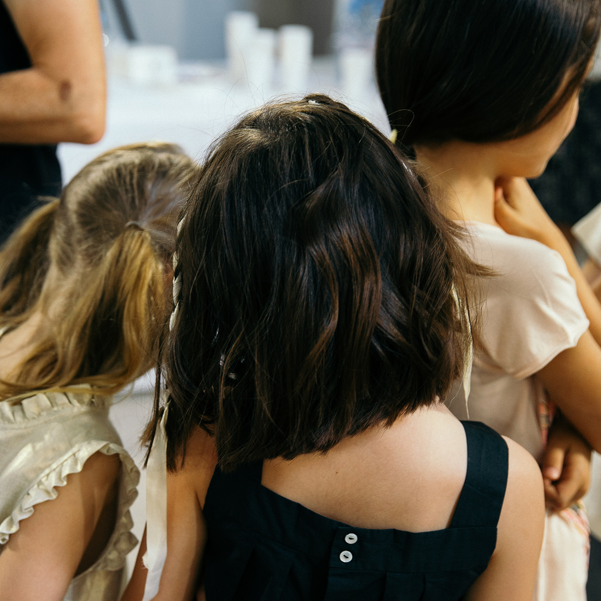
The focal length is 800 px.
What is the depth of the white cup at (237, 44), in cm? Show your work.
Endpoints: (241, 11), (241, 81)
True size ≈ 22.9 cm
Size in pixels = 81 - 11 = 70 px
Distance from the camera = focal length · true size / size in pixels = 800 · 22.9 / 70 = 261.7 cm
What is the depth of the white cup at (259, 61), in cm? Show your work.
Endpoints: (263, 28), (261, 93)
True size ≈ 20.3 cm
Size in pixels = √((263 - 261)² + (93 - 28)²) = 65 px
Distance from the camera = focal length · true size / size in pixels = 800 · 20.3 / 65 = 249.8 cm
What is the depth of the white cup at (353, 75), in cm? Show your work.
Endpoints: (352, 47), (352, 102)
True size ≈ 18.1 cm
Size in pixels = 102 - 47 = 55 px
Distance from the camera = focal length · true size / size in pixels = 800 · 18.1 / 55 = 263.3 cm
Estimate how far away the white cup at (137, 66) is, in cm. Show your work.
Endpoints: (107, 61), (177, 67)
True size ≈ 22.8 cm
Size in pixels = √((177 - 107)² + (67 - 61)²) = 70 px
Distance from the camera = focal length · true size / size in pixels = 800 · 22.8 / 70 = 260.6 cm
